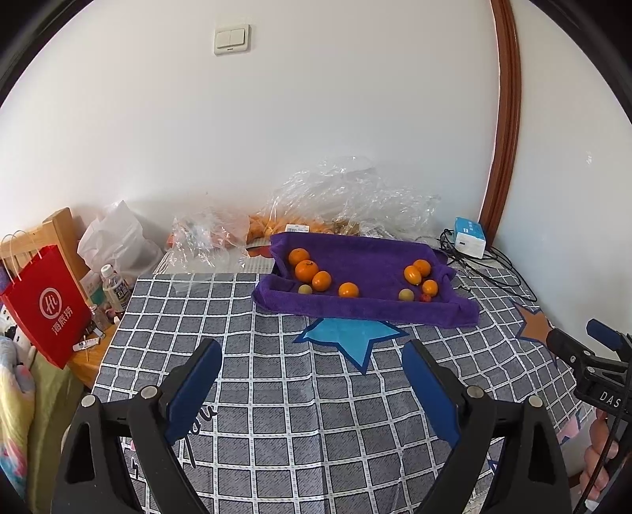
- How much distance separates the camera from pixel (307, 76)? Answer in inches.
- 17.3 inches.
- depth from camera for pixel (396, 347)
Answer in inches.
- 13.1 inches.
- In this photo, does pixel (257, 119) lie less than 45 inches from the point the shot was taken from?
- Yes.
